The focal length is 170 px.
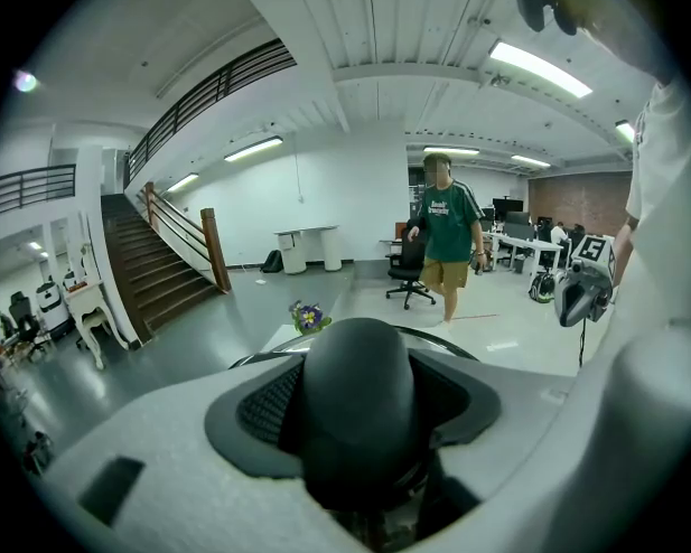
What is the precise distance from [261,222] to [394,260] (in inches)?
107.87

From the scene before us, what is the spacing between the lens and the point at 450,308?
157.5 centimetres

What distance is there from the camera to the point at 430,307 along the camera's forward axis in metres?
2.007

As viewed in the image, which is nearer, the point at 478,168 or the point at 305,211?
the point at 305,211

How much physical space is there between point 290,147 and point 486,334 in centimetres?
409.5

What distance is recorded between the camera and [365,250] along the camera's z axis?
3.088m

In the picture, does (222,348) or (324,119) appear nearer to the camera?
(222,348)

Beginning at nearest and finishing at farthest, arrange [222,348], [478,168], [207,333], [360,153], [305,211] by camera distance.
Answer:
[222,348] < [207,333] < [360,153] < [305,211] < [478,168]

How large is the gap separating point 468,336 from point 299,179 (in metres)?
3.476

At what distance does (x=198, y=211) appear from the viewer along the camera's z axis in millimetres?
3343

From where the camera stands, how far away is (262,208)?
3.111 m

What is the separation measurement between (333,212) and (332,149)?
1141mm

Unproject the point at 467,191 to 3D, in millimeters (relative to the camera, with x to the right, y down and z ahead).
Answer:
(985, -684, 1096)

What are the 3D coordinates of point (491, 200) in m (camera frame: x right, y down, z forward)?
(4.621, -2.399, 4.067)

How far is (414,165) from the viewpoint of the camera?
3.948m

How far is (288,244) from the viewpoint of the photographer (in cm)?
274.5

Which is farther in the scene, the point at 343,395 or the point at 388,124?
the point at 388,124

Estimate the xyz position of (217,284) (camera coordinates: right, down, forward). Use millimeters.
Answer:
(-1987, 137, 2281)

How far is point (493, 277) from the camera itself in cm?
256.9

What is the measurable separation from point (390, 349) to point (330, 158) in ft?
10.872

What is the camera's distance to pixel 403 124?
2208 mm

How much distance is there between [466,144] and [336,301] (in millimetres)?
4157

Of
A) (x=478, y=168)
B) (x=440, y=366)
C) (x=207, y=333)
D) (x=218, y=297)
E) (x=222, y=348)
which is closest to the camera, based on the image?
(x=440, y=366)
